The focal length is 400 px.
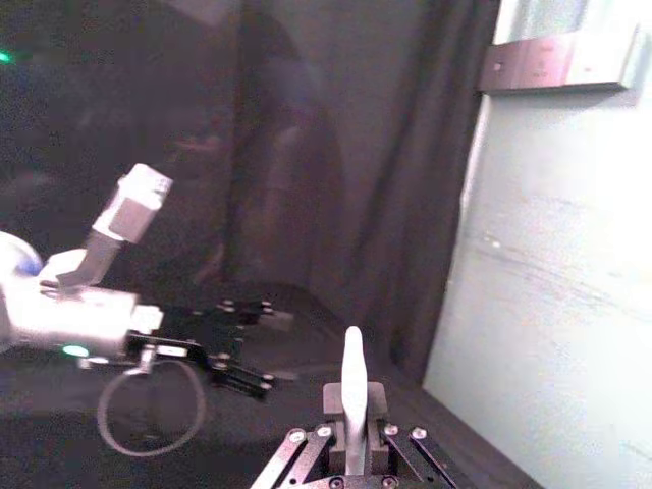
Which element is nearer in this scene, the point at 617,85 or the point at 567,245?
the point at 617,85

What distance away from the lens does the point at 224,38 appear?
70.1 centimetres

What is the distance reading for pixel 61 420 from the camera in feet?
1.308

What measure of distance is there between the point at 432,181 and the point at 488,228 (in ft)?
0.501

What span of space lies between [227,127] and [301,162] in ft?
0.530

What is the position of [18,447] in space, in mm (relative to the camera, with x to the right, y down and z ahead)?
(-278, 183, 361)

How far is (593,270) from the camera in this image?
0.662 metres

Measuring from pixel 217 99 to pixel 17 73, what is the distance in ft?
1.002

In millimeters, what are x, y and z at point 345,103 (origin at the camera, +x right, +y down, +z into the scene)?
(42, -288, 811)

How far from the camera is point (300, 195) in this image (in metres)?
0.853

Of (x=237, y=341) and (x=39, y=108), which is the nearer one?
(x=237, y=341)

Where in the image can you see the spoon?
(354, 381)

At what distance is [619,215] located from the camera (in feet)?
2.073

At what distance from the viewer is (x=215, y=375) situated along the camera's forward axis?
351 millimetres

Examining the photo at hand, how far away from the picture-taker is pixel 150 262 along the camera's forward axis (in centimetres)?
78.7

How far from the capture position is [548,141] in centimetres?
73.2

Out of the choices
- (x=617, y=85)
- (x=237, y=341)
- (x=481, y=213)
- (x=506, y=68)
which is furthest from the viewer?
(x=481, y=213)

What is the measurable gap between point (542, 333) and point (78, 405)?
728 mm
